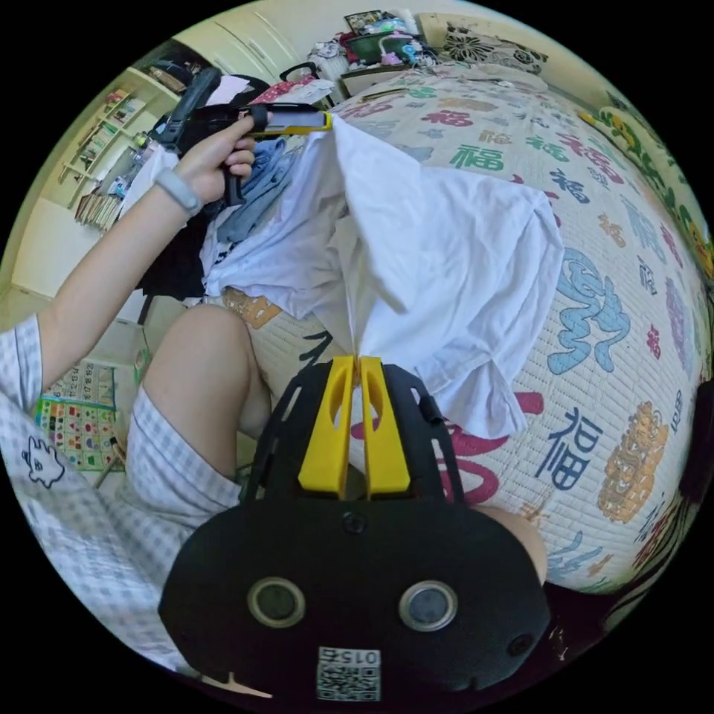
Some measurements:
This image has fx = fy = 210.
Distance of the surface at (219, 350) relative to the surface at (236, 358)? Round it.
3 cm.
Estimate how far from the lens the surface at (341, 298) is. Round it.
25 cm.
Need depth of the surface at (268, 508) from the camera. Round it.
5 cm.
